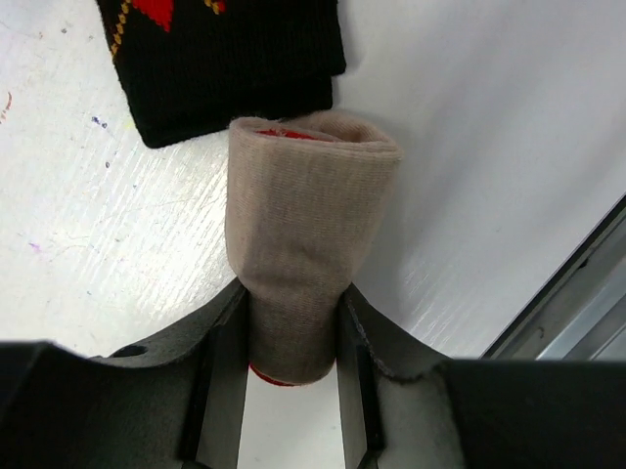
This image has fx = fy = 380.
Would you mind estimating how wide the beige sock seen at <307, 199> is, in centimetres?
4.2 centimetres
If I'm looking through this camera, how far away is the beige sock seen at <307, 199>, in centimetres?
9.9 centimetres
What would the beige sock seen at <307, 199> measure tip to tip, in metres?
0.092 metres
